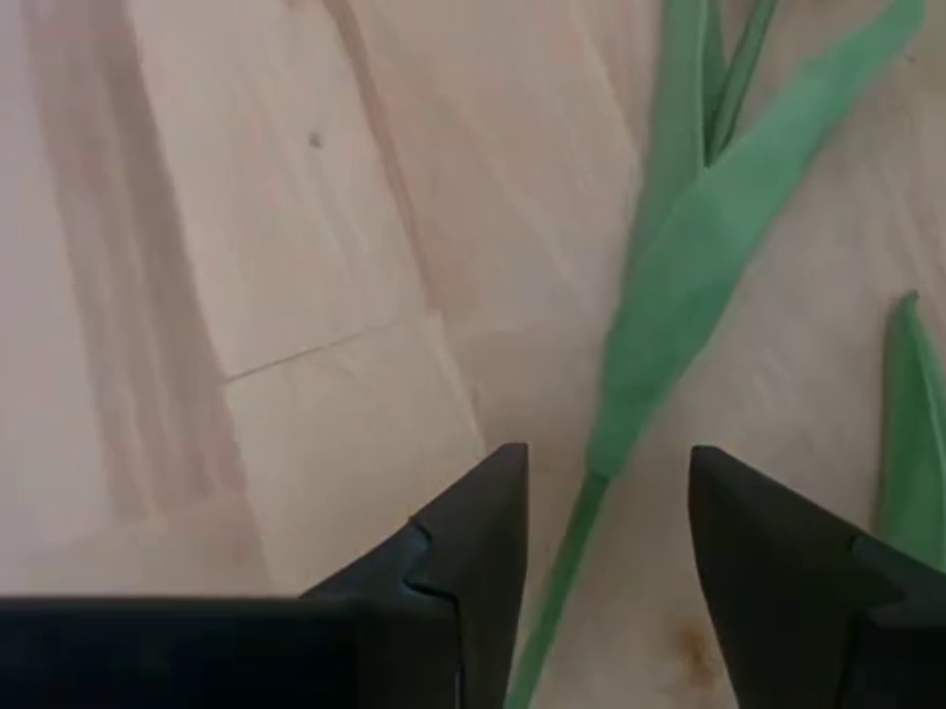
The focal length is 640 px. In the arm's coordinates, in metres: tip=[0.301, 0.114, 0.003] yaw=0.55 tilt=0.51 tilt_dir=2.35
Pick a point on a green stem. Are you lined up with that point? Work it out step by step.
Green stem: at (560, 572)
Going straight down, the gripper lands at: (615, 464)
Offset right in the picture: about -0.010 m
Offset up in the picture: about -0.020 m
Picture right, in the arm's axes = (cos(yaw), sin(yaw)) = (cos(0.55), sin(0.55)) = (0.853, 0.523)
Picture up, in the arm's axes = (-sin(yaw), cos(yaw)) = (-0.523, 0.853)
Move = offset right * picture right + offset up * picture up = -0.010 * (0.853, 0.523) + (-0.020) * (-0.523, 0.853) = (0.002, -0.022) m
Goal = tip + move = (0.301, 0.114) + (0.002, -0.022) = (0.303, 0.092) m
Distance to move = sqrt(0.002^2 + (-0.022)^2) = 0.022 m
Lined up (within 0.02 m)? 0.022 >= 0.02, so no
